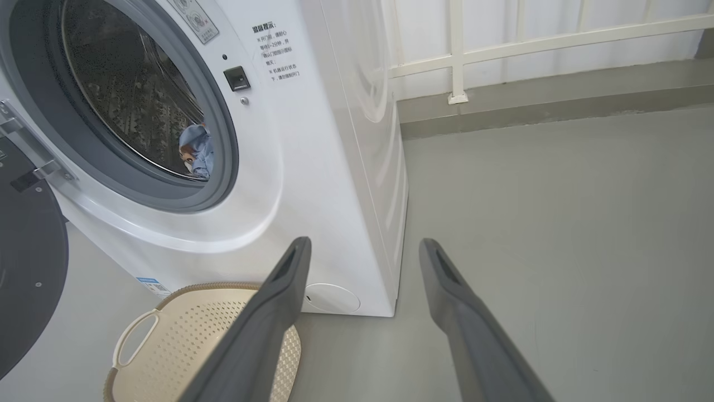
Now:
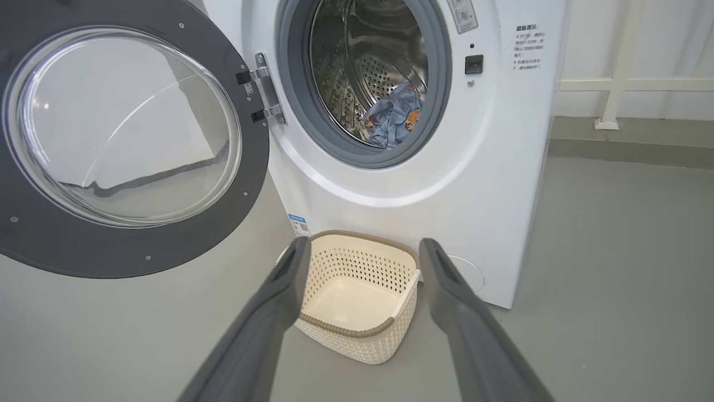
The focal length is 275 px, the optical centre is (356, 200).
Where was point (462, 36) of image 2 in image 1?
[208, 47]
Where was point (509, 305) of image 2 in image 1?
[390, 313]
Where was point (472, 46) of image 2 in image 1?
[224, 57]
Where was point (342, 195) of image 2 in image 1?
[180, 247]
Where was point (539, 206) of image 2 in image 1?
[412, 191]
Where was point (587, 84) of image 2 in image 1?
[433, 63]
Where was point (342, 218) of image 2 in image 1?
[193, 270]
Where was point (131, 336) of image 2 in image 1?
out of view
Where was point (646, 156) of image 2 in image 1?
[496, 120]
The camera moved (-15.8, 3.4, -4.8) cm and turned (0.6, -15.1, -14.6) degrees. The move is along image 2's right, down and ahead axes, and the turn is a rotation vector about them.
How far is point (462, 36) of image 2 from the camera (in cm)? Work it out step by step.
In image 1: (208, 47)
Lens distortion: small
Corrected for the turn = (208, 47) rotated by (-0.6, 15.1, 14.6) degrees = (329, 42)
Shift in x = 329 - 462 = -133 px
Pixels from centre = 329 - 356 = -27 px
Depth = (focal length * move right - pixels from centre * move ahead) / shift = (275 * (-15.8) - (-27) * (-4.8)) / (-133) = (-4345 - 129.6) / (-133) = -4474.6 / (-133) = 33.6 cm
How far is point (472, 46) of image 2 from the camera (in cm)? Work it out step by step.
In image 1: (224, 57)
Lens distortion: small
Corrected for the turn = (224, 57) rotated by (-0.6, 15.1, 14.6) degrees = (340, 52)
Shift in x = 340 - 472 = -132 px
Pixels from centre = 340 - 356 = -16 px
Depth = (focal length * move right - pixels from centre * move ahead) / shift = (275 * (-15.8) - (-16) * (-4.8)) / (-132) = (-4345 - 76.8) / (-132) = -4421.8 / (-132) = 33.5 cm
